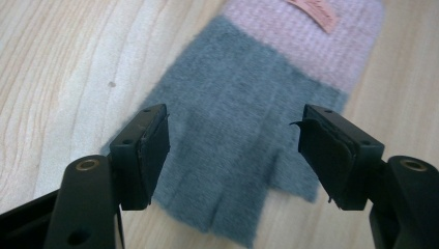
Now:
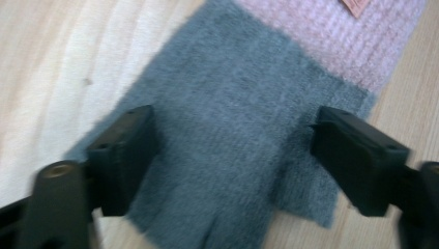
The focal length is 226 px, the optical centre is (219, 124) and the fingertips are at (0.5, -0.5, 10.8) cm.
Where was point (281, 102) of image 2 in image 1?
[271, 101]
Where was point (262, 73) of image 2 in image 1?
[256, 78]
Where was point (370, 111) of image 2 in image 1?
[343, 107]
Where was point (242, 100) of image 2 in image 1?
[240, 100]
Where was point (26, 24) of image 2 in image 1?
[62, 38]
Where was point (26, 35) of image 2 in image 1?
[62, 47]
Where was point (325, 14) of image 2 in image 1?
[303, 31]
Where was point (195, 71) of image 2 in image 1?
[202, 78]
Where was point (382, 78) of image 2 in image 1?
[351, 80]
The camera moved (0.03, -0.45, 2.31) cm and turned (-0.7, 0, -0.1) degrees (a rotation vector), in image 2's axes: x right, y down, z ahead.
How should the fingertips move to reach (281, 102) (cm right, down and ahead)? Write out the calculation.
In image 1: (271, 101)
Lens distortion: small
Without the rotation = (271, 101) rotated by (0.7, 0, 0.1) degrees = (271, 98)
Parallax in x = 271 - 281 = -10 px
Pixels from centre = 271 - 219 = 52 px
Depth = (focal length * move right - pixels from centre * move ahead) / parallax = (226 * 0.03 - 52 * 2.31) / (-10) = (6.78 - 120.12) / (-10) = -113.34 / (-10) = 11.3 cm
Right of the camera = (x - centre x) * depth / focal length = (281 - 219) * 11.3 / 226 = 3.1 cm
Down from the camera = (y - centre y) * depth / focal length = (102 - 124) * 11.3 / 226 = -1.1 cm
Offset = (right, down, depth) - fingertips = (3.1, -1.1, 11.3) - (0.5, -0.5, 10.8) = (2.6, -0.6, 0.5) cm
Would the fingertips close on that exact spot? maybe
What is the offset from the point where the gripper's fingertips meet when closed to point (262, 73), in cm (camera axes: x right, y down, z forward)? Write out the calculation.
In image 1: (256, 78)
Lens distortion: small
Without the rotation = (256, 78) rotated by (0.7, 0, 0.1) degrees = (256, 75)
Parallax in x = 256 - 262 = -6 px, too small to triangulate
Estimated depth ~ 10.7 cm
Right of the camera = (x - centre x) * depth / focal length = (262 - 219) * 10.7 / 226 = 2.0 cm
Down from the camera = (y - centre y) * depth / focal length = (73 - 124) * 10.7 / 226 = -2.4 cm
Offset = (right, down, depth) - fingertips = (2.0, -2.4, 10.7) - (0.5, -0.5, 10.8) = (1.5, -1.9, -0.1) cm
Would the fingertips close on that exact spot? no
